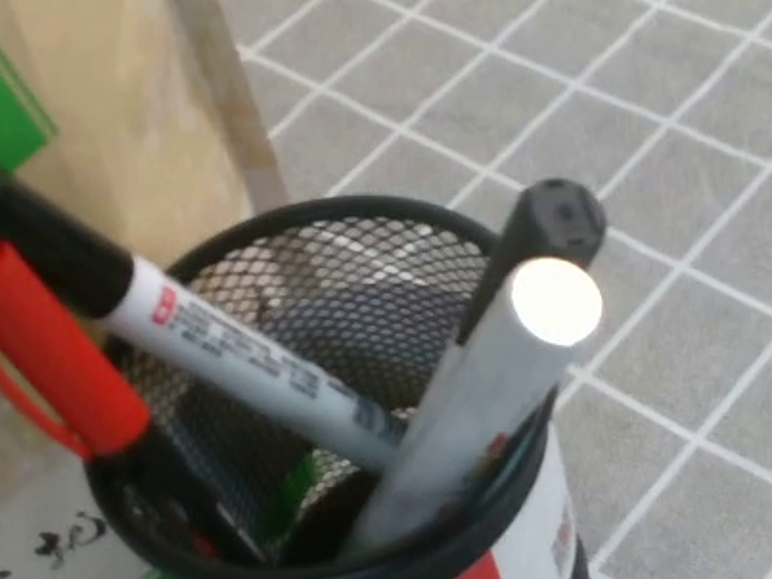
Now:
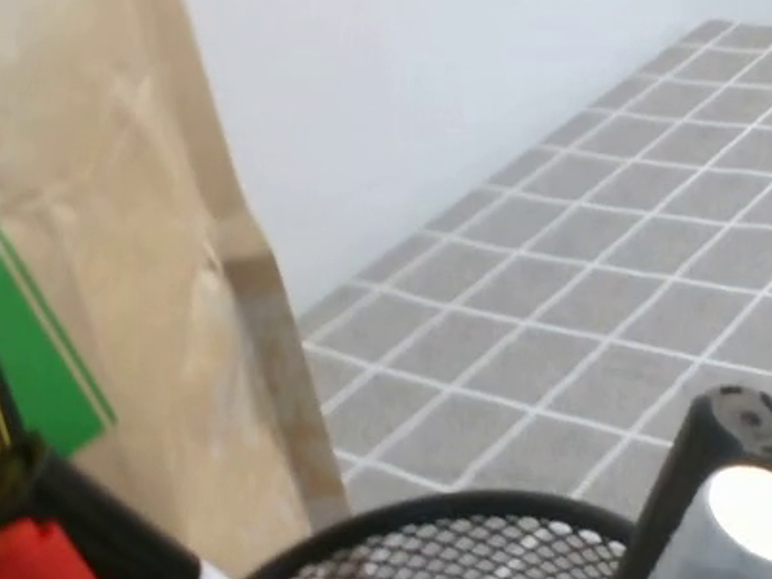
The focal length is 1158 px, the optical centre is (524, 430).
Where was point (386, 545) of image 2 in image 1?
[301, 236]
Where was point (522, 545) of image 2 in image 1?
[417, 245]
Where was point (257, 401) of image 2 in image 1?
[191, 86]
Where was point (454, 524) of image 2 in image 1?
[361, 223]
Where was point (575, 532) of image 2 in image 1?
[461, 242]
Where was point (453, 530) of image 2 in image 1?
[359, 227]
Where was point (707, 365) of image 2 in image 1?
[664, 11]
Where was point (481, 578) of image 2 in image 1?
[385, 266]
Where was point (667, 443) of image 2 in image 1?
[609, 97]
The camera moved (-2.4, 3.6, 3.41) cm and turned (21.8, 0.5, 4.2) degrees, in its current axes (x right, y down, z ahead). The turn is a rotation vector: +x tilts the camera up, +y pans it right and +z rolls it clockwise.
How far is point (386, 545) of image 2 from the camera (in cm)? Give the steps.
In image 1: (301, 236)
Lens distortion: small
Without the rotation = (301, 236) rotated by (-21.8, -0.5, -4.2) degrees = (290, 700)
Disparity in y = 700 - 545 = 155 px
Pixels from centre = 700 - 430 = 270 px
Depth = (focal length * move down - pixels from centre * move ahead) / disparity = (1158 * 3.6 - 270 * 3.41) / 155 = (4168.8 - 920.7) / 155 = 3248.1 / 155 = 21.0 cm
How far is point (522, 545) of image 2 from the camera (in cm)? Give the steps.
In image 1: (417, 245)
Lens distortion: small
Without the rotation = (417, 245) rotated by (-21.8, -0.5, -4.2) degrees = (408, 700)
Disparity in y = 700 - 545 = 155 px
Pixels from centre = 700 - 430 = 270 px
Depth = (focal length * move down - pixels from centre * move ahead) / disparity = (1158 * 3.6 - 270 * 3.41) / 155 = (4168.8 - 920.7) / 155 = 3248.1 / 155 = 21.0 cm
